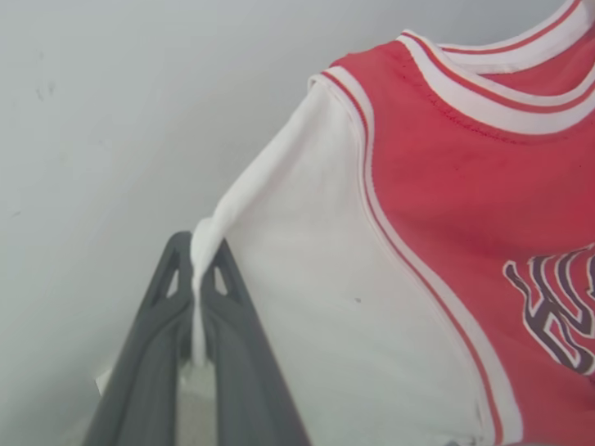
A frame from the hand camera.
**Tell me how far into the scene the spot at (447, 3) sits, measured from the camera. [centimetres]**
About 54.2cm.

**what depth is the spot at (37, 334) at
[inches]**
About 18.7in.

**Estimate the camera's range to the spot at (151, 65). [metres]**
About 0.371m.

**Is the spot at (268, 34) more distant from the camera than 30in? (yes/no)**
No.

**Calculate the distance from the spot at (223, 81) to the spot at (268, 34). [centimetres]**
About 6.8cm.

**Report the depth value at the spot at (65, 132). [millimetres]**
About 358mm.

